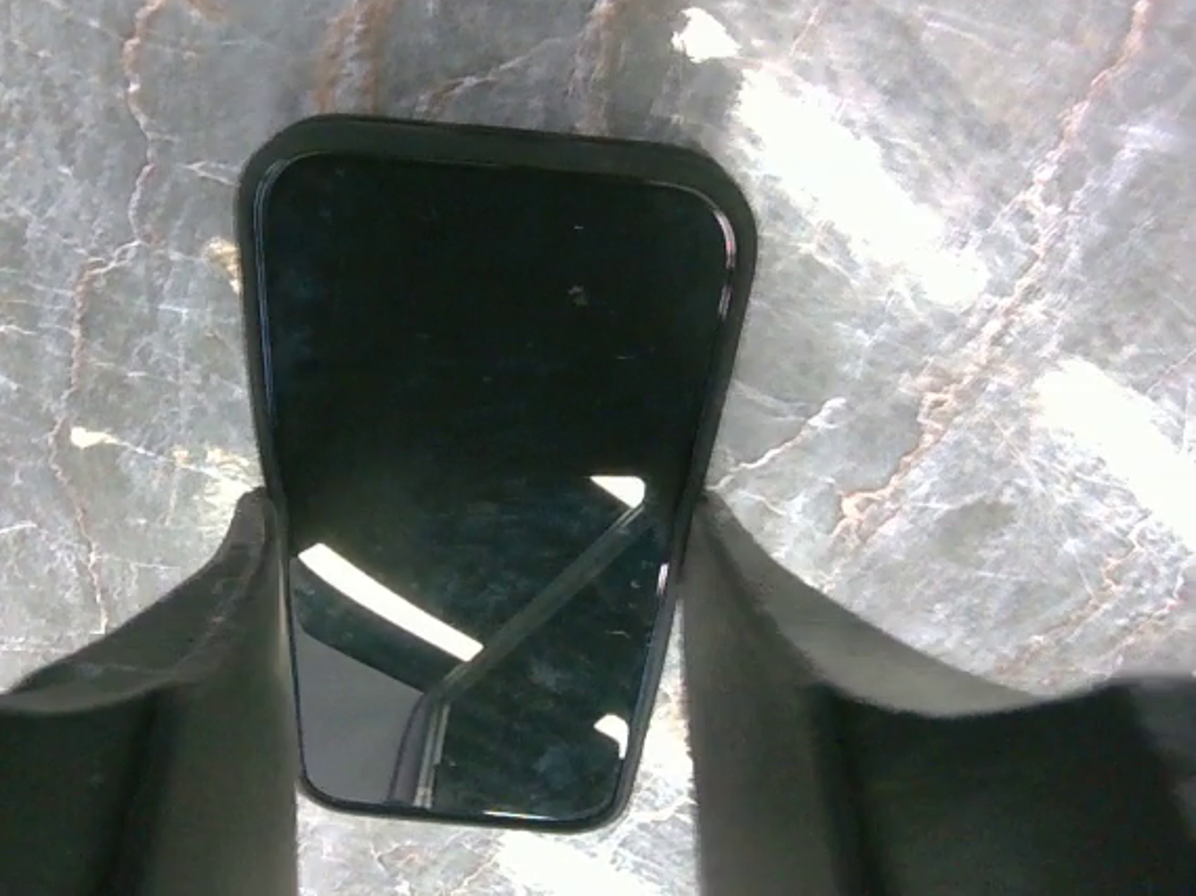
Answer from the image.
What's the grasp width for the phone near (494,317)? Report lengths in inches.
3.0 inches
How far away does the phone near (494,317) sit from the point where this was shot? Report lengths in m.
0.129 metres
